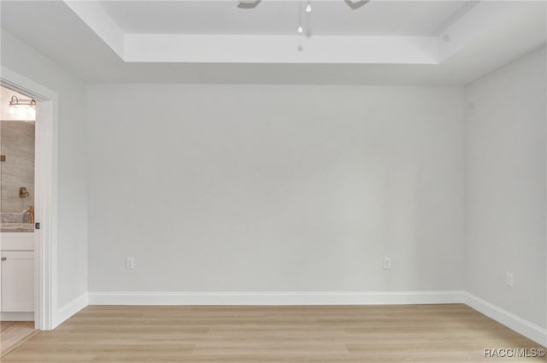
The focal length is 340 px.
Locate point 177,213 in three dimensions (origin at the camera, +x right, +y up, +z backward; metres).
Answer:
(-1.07, -0.36, -3.74)

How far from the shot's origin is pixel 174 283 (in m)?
3.72

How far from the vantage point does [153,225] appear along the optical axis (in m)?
3.73

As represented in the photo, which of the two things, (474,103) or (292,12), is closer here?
(292,12)

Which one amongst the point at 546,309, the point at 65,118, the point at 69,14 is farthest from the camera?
the point at 65,118

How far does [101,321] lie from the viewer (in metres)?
3.25

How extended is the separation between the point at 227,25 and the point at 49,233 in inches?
96.9

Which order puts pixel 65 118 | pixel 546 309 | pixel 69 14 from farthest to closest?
1. pixel 65 118
2. pixel 546 309
3. pixel 69 14

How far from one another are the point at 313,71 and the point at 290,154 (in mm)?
929

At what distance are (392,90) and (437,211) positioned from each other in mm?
1457

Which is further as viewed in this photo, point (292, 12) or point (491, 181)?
point (491, 181)

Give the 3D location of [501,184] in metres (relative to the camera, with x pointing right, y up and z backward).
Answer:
(2.20, -0.02, -3.24)

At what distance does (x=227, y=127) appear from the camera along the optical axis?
3.77 m

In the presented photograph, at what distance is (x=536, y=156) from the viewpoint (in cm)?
283

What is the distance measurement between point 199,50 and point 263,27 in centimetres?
63

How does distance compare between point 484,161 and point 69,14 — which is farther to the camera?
point 484,161

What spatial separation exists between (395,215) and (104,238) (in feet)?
10.7

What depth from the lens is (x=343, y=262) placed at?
3.76m

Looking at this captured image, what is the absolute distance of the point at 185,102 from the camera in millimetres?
3764

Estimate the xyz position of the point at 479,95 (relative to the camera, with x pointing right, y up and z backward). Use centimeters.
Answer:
(219, 92, -357)

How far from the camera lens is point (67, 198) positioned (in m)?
3.35

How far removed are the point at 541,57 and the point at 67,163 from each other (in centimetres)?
440

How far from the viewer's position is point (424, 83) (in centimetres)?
371
